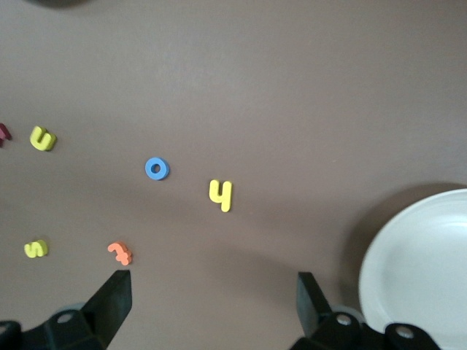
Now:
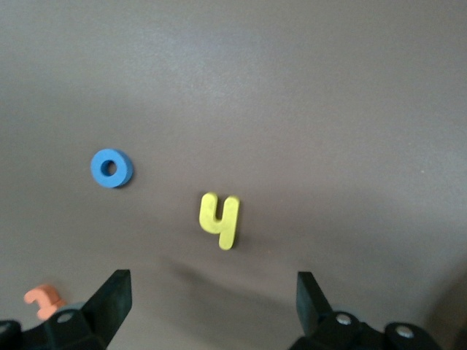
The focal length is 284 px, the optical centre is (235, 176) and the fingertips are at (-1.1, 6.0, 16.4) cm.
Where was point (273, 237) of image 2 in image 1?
[253, 204]
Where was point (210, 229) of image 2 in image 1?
[215, 200]
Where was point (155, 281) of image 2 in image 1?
[185, 234]
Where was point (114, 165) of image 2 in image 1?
[159, 166]
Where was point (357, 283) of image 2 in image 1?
[300, 231]
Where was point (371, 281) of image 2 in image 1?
[308, 230]
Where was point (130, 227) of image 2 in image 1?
[169, 203]
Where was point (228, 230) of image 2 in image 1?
[226, 201]
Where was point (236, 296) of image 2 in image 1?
[233, 240]
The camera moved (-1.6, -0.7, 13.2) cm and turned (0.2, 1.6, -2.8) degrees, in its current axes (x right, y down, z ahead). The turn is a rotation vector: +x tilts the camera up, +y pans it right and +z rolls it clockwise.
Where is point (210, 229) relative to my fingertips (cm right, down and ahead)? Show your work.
Match in image 1: (215, 200)
Lens distortion: small
With the camera's turn undone = (215, 200) rotated by (-0.2, -1.6, 2.8) degrees = (206, 200)
Shift in y = 200 - 229 = -29 px
Pixels from centre = 200 - 176 = 24 px
Depth = (focal length * move down - pixels from centre * move ahead) / shift = (284 * (-0.7) - 24 * 13.2) / (-29) = (-198.8 - 316.8) / (-29) = -515.6 / (-29) = 17.8 cm
Right of the camera = (x - centre x) * depth / focal length = (210 - 235) * 17.8 / 284 = -1.6 cm
Down from the camera = (y - centre y) * depth / focal length = (229 - 176) * 17.8 / 284 = 3.3 cm
From the fingertips = (right, down, depth) - fingertips = (-1.6, 3.3, 17.8) - (-1.1, 6.0, 16.4) = (-0.5, -2.7, 1.4) cm
Between the fingers? no
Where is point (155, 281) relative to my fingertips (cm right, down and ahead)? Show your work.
Match in image 1: (185, 234)
Lens distortion: small
With the camera's turn undone = (185, 234) rotated by (-0.2, -1.6, 2.8) degrees = (174, 233)
Shift in y = 233 - 281 = -48 px
Pixels from centre = 233 - 176 = 57 px
Depth = (focal length * move down - pixels from centre * move ahead) / shift = (284 * (-0.7) - 57 * 13.2) / (-48) = (-198.8 - 752.4) / (-48) = -951.2 / (-48) = 19.8 cm
Right of the camera ≈ -5.6 cm
Down from the camera ≈ 7.5 cm
From the fingertips = (right, down, depth) - fingertips = (-5.6, 7.5, 19.8) - (-1.1, 6.0, 16.4) = (-4.5, 1.5, 3.4) cm
Between the fingers? no
